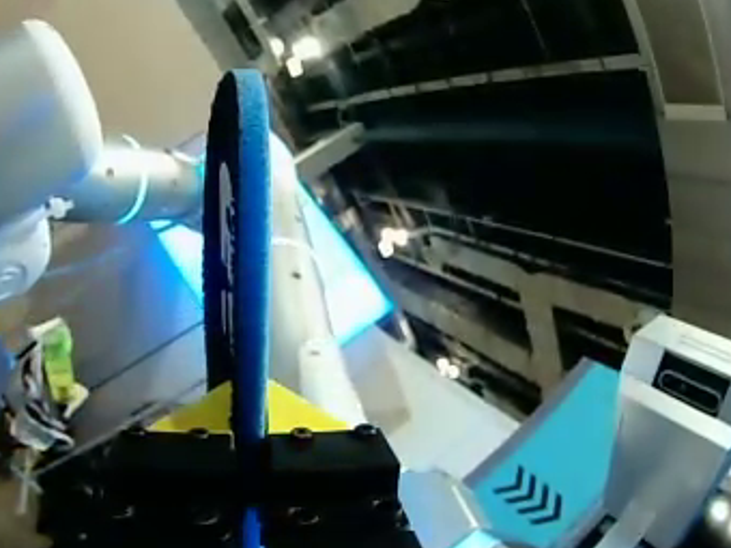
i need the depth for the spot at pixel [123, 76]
1.86 meters
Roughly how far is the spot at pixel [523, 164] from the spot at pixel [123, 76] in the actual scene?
4.59 meters
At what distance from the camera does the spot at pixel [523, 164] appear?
5.20 meters
